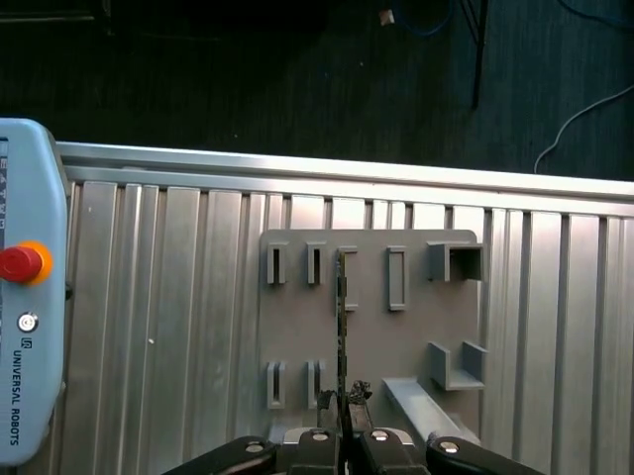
Of the red round button at (16, 263) and the spot at (368, 49), the more remote from the camera is the spot at (368, 49).
The image puts the grey tray at (368, 346) at a depth of 368mm.
From where the picture was taken, the spot at (220, 404) is about 367mm away.
Between the spot at (485, 358) and the spot at (569, 228), the lens is nearest to the spot at (485, 358).
The z-distance from the camera to the spot at (343, 182) is 377mm.
The spot at (149, 166) is at a depth of 373mm.
The spot at (476, 307) has a depth from the camera of 373mm.
As the crow flies, the red round button at (16, 263) to the grey tray at (368, 346) is 302mm.
